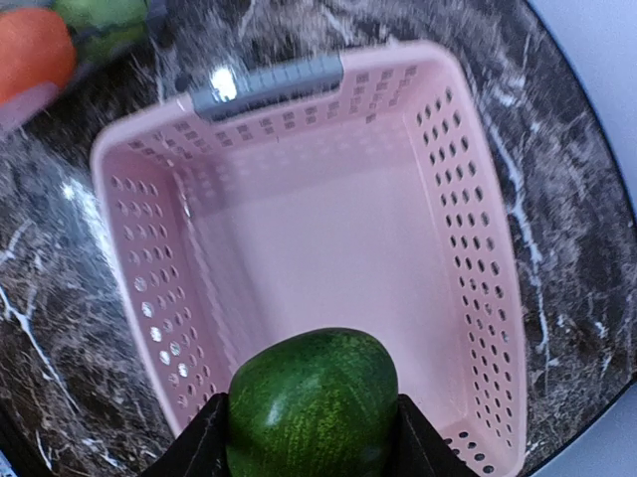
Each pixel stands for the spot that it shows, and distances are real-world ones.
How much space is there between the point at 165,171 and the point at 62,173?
0.11 meters

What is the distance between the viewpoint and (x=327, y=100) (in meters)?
0.20

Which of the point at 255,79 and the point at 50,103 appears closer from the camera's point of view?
the point at 255,79

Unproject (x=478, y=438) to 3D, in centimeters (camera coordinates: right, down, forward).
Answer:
(13.6, 16.0, 21.8)

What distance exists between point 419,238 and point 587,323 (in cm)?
21.5

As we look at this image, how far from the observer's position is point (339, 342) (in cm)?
8.0

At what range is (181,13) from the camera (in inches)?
9.32

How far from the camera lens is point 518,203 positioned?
24.8 cm

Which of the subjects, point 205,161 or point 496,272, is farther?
point 205,161

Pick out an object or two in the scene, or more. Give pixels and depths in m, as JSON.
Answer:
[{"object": "pink slotted basket", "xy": [498, 249], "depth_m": 0.170}]

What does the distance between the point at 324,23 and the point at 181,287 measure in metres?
0.23

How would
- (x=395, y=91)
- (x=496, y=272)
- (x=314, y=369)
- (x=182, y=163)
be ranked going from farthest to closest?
(x=182, y=163) → (x=395, y=91) → (x=496, y=272) → (x=314, y=369)

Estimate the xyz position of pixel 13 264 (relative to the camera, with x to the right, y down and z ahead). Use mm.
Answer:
(-284, 25, 241)

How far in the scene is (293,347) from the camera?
8.0 cm

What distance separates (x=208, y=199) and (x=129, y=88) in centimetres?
12.3

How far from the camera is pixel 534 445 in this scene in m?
0.26

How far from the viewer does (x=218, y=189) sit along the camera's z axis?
0.788 ft

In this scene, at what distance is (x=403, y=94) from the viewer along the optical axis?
0.684ft
